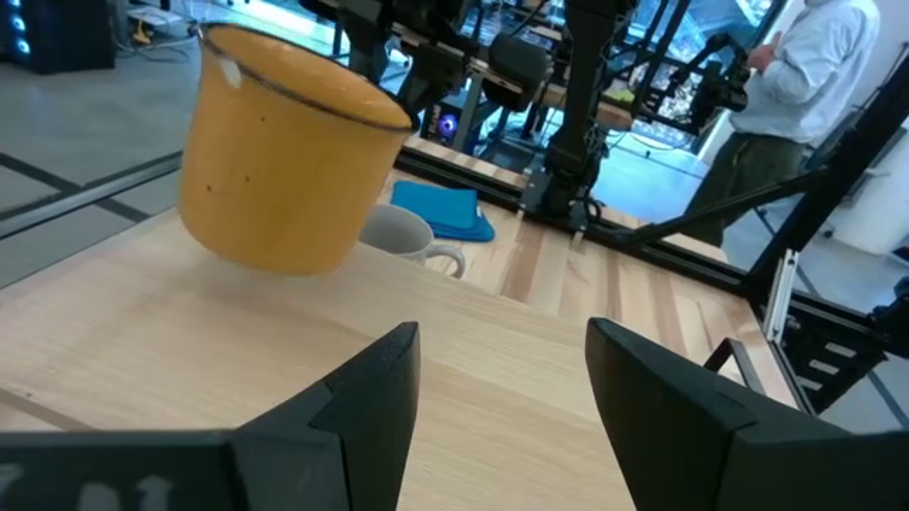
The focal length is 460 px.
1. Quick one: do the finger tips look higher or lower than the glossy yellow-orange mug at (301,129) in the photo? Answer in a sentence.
In the photo, the finger tips appear lower than the glossy yellow-orange mug at (301,129).
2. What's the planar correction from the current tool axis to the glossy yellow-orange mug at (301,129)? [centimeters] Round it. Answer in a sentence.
The in-plane displacement from the gripper axis to the glossy yellow-orange mug at (301,129) amounts to 8 centimeters to the left and 4 centimeters up.
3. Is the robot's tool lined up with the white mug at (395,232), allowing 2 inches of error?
Nope
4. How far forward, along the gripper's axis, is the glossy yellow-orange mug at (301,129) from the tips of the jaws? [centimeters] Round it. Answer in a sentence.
The approach-axis offset between the TCP and the glossy yellow-orange mug at (301,129) is 12 centimeters.
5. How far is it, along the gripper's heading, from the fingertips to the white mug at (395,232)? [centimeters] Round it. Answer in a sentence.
In the gripper's forward direction, the gap from the tips to the white mug at (395,232) measures 42 centimeters.
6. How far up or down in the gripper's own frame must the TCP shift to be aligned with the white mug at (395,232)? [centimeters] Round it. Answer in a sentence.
In gripper coordinates, the vertical correction needed to align with the white mug at (395,232) is 10 centimeters down.
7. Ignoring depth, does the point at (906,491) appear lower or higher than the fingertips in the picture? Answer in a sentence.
In the picture, the point at (906,491) appears lower than the fingertips.
